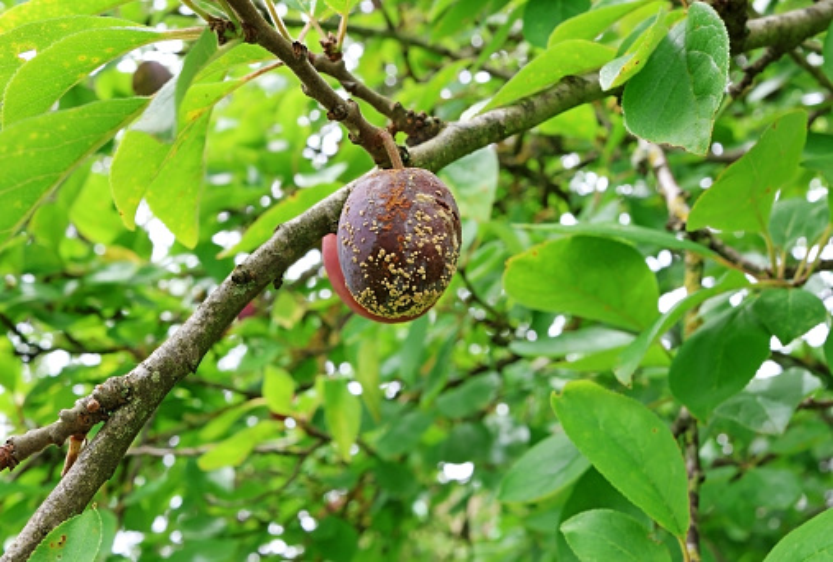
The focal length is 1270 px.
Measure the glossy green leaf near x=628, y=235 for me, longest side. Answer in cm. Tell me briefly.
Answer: Around 6.2 cm long.
